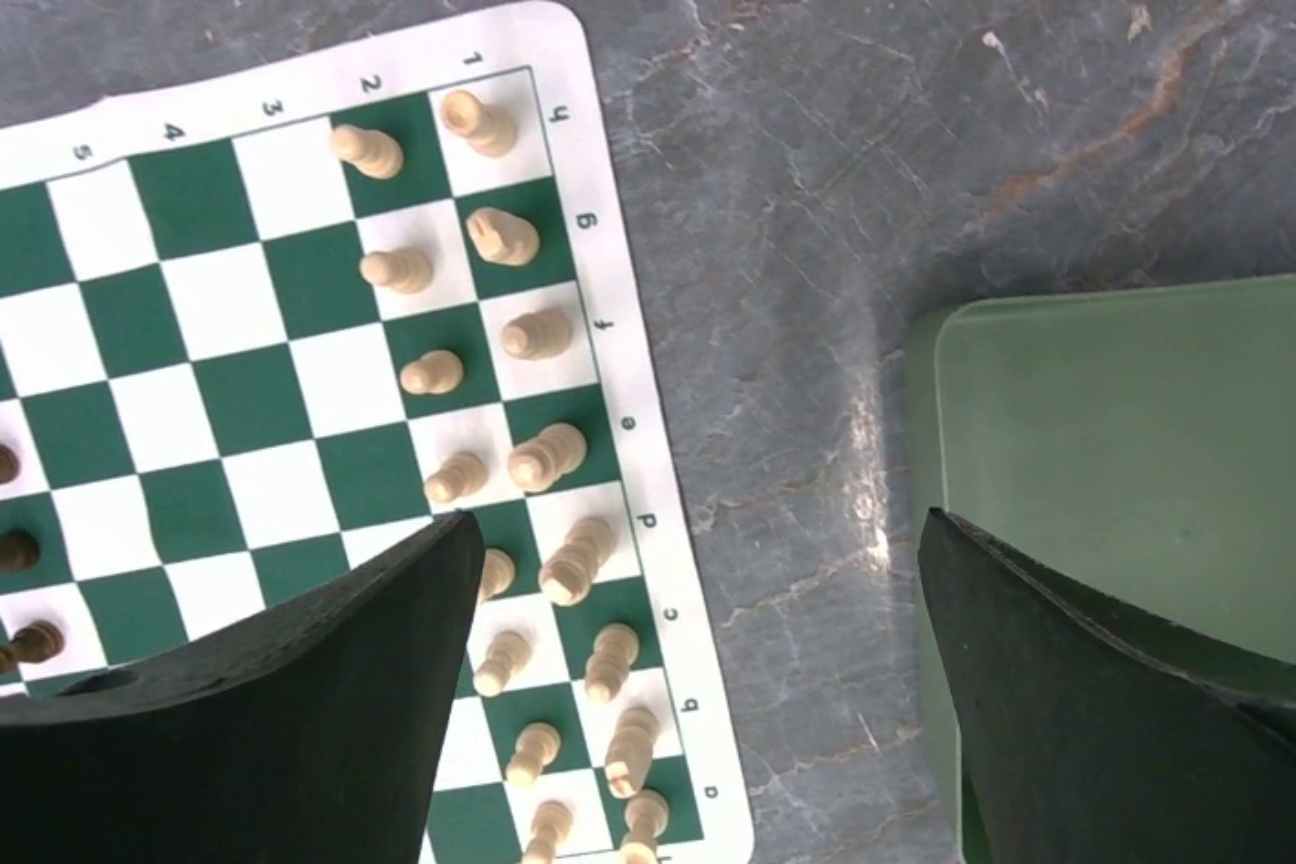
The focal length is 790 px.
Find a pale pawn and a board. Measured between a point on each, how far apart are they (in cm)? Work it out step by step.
Pale pawn: at (366, 147), depth ≈ 26.1 cm
Board: at (161, 223), depth ≈ 28.4 cm
Difference in the image plane ≈ 8.7 cm
Depth difference = 28.4 - 26.1 = 2.3 cm
Distance = √(difference in the image plane² + depth difference²) = √(8.7² + 2.3²) = 9.0 cm
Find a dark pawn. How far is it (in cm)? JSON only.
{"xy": [10, 552], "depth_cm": 30.0}
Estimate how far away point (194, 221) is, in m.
0.284
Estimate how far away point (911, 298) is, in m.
0.276
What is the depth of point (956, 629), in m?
0.128
